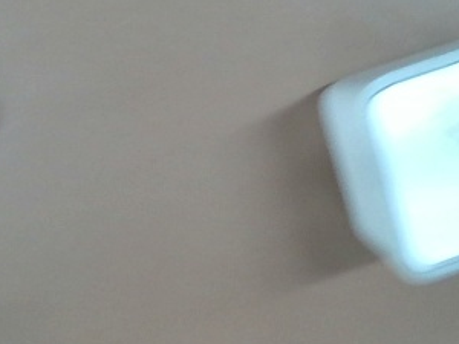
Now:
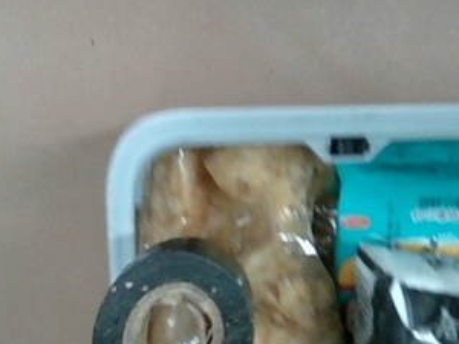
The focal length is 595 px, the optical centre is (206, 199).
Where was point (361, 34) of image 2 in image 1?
[418, 10]
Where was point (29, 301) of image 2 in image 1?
[271, 219]
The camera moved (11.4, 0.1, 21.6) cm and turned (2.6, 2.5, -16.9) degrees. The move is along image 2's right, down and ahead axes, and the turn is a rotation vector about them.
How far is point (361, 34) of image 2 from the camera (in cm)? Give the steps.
Match in image 1: (418, 10)
Lens distortion: small
With the camera's turn undone = (418, 10) rotated by (-2.6, -2.5, 16.9) degrees = (428, 105)
Parallax in y = 105 - 34 = 71 px
Pixels from centre = 105 - 199 = -94 px
Depth = (focal length × move down - pixels from centre × move ahead) / parallax = (595 × 0.1 - (-94) × 21.6) / 71 = (59.5 - (-2030.4)) / 71 = 2089.9 / 71 = 29.4 cm
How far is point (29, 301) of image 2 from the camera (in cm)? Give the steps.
Match in image 1: (271, 219)
Lens distortion: small
With the camera's turn undone = (271, 219) rotated by (-2.6, -2.5, 16.9) degrees = (233, 260)
Parallax in x = 233 - 29 = 204 px
Pixels from centre = 233 - 206 = 27 px
Depth = (focal length × move right - pixels from centre × move ahead) / parallax = (595 × 11.4 - 27 × 21.6) / 204 = (6783 - 583.2) / 204 = 6199.8 / 204 = 30.4 cm
